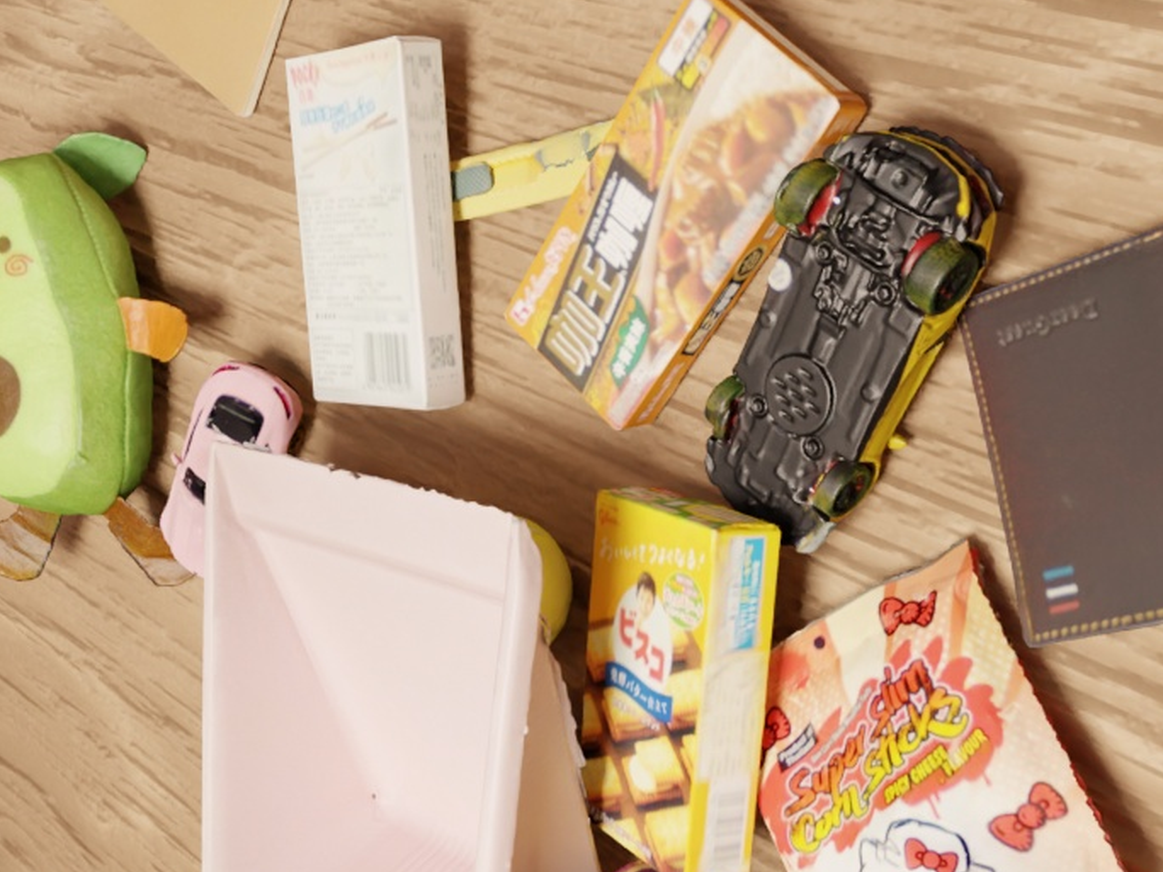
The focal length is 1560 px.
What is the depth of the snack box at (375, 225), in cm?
69.9
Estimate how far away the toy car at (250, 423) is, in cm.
78.6
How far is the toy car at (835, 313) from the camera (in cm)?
55.0
